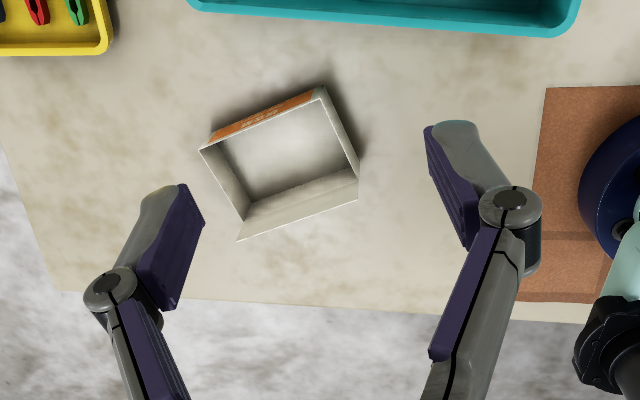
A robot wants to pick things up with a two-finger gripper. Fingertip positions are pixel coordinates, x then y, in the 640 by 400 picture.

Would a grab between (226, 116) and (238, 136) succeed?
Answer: Yes

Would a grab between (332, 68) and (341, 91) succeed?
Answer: No

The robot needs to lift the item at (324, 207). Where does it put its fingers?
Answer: [[292, 182], [308, 223]]

